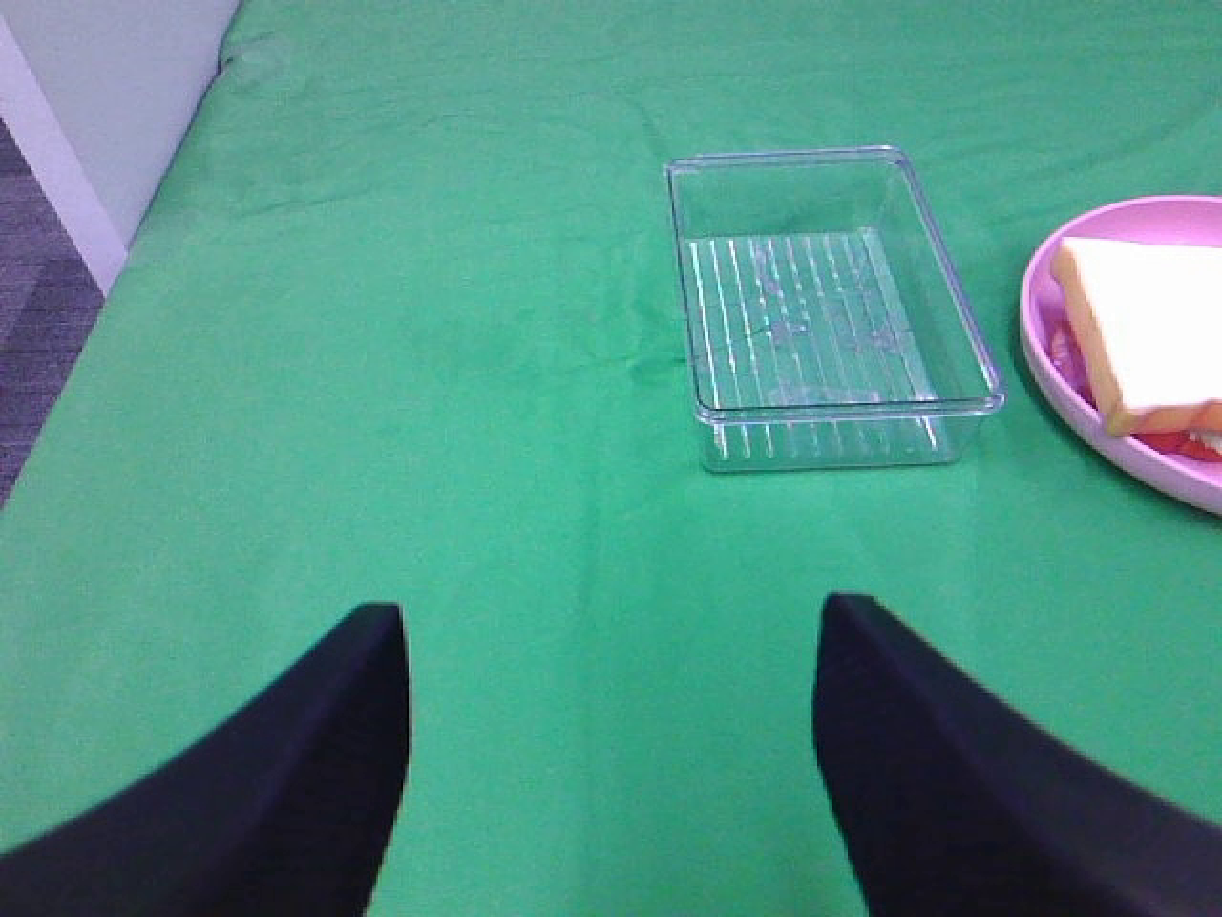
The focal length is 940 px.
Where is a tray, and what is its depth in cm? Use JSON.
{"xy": [825, 308], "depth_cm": 51.0}
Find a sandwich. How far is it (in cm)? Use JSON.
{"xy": [1146, 335], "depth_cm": 43.0}
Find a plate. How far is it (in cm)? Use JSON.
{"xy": [1049, 325], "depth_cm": 48.4}
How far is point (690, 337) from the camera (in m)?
0.435
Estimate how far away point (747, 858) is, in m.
0.332
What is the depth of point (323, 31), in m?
0.716
